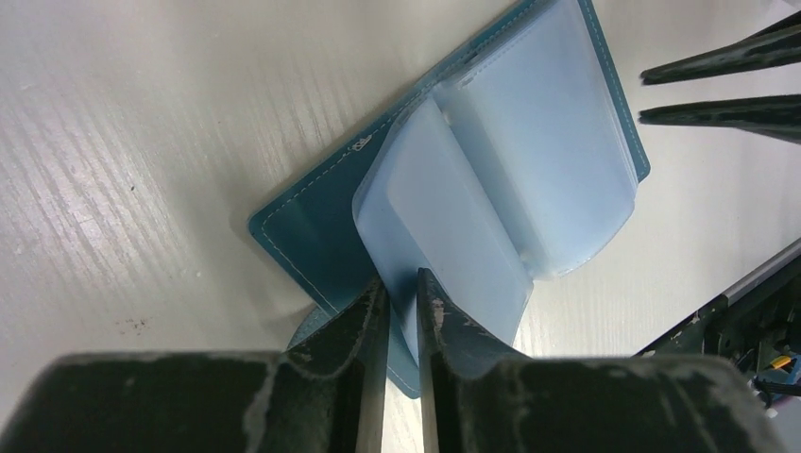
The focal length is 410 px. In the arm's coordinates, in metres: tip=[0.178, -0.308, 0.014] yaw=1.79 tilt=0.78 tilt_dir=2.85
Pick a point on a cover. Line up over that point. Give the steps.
Cover: at (302, 226)
Spot straight below the gripper: (391, 271)
Offset right in the picture ≈ -0.033 m
Offset up in the picture ≈ 0.022 m
Picture right, in the arm's axes = (cos(yaw), sin(yaw)) = (cos(1.79), sin(1.79)) = (-0.217, 0.976)
Picture up, in the arm's axes = (-sin(yaw), cos(yaw)) = (-0.976, -0.217)
Move = offset right * picture right + offset up * picture up = -0.033 * (-0.217, 0.976) + 0.022 * (-0.976, -0.217) = (-0.014, -0.037) m
Goal = tip + move = (0.178, -0.308) + (-0.014, -0.037) = (0.164, -0.345) m
Distance to move = sqrt((-0.014)^2 + (-0.037)^2) = 0.040 m
Already lined up (within 0.02 m)? 0.040 >= 0.02, so no
